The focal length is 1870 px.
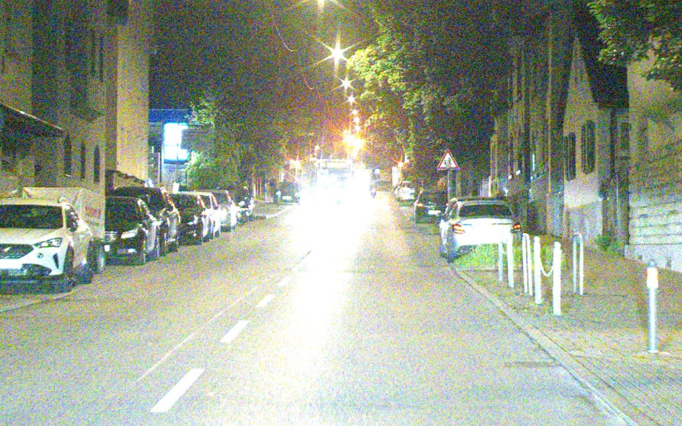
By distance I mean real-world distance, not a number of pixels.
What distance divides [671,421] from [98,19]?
44.4 m

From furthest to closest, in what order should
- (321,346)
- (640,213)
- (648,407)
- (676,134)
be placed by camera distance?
1. (640,213)
2. (676,134)
3. (321,346)
4. (648,407)

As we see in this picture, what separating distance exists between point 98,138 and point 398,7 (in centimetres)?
1376

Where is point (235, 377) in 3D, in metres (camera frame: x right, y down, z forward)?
(-0.89, 1.38, 15.79)

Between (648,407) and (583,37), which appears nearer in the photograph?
(648,407)

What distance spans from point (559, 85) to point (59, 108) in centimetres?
1853

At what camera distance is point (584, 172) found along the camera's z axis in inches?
2206

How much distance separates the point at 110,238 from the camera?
120ft

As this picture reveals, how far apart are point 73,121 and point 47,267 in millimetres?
23518

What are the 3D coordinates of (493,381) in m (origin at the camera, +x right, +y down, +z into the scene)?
(1.28, 1.40, 15.68)

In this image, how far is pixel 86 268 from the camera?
30.2 m

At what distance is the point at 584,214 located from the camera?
55.9 metres

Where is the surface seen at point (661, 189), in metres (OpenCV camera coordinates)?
(7.11, -0.52, 41.28)

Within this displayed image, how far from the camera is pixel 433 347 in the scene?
19083mm

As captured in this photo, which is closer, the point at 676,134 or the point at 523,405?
the point at 523,405

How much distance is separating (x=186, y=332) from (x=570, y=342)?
4295mm

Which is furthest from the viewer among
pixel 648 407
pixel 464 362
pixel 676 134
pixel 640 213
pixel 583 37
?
pixel 583 37

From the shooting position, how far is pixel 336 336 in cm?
2010

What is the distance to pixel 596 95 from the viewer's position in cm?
5320

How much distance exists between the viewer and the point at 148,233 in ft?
133

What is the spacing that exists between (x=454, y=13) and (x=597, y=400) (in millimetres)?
49571

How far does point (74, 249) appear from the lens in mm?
30082

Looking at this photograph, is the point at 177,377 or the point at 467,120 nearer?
the point at 177,377
